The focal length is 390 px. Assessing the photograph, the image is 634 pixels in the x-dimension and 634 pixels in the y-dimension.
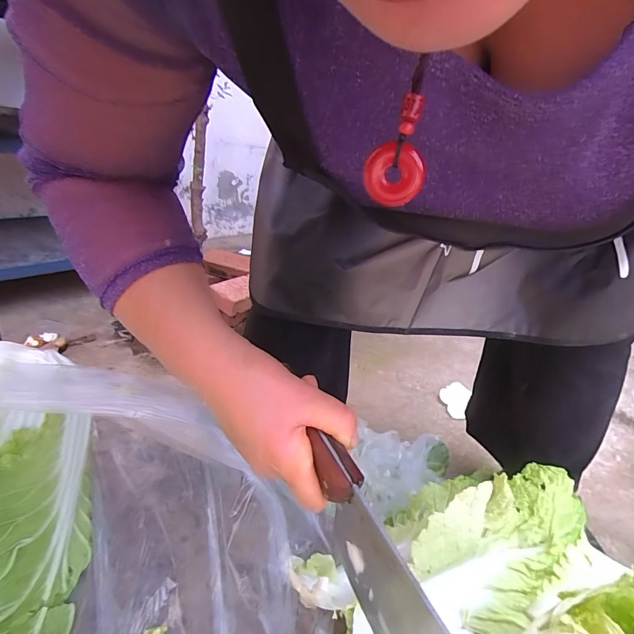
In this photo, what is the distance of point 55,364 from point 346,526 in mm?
359

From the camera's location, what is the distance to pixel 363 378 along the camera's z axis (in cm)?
108.5

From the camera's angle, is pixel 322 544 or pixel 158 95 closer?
pixel 158 95

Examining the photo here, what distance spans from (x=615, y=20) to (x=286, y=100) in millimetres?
161

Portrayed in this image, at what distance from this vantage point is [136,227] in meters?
0.29

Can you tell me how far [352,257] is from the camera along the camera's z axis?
45.3cm

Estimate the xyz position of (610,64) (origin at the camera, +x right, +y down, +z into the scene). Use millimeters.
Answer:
(104, -89, 135)

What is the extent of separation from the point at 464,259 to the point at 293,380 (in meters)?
0.32

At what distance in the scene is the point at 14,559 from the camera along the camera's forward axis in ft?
1.07

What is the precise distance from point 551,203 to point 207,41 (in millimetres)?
208

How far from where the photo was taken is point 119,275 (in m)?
0.28

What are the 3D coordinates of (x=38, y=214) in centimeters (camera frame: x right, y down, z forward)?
(-114.4, -42.2, 159.6)

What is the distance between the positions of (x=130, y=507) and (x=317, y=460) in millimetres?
268

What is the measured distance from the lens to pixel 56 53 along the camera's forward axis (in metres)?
0.21

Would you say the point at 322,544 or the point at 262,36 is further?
the point at 322,544

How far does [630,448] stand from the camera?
3.042ft

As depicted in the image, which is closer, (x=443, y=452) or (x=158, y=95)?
(x=158, y=95)

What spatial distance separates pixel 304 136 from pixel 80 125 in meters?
0.15

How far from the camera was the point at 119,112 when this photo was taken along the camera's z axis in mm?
238

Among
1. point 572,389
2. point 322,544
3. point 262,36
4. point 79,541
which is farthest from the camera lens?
point 572,389

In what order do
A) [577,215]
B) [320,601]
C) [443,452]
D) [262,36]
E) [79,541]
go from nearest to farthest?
1. [262,36]
2. [577,215]
3. [320,601]
4. [79,541]
5. [443,452]

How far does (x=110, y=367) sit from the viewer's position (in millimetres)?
1007

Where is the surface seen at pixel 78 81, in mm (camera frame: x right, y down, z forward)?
(-137, -136, 222)
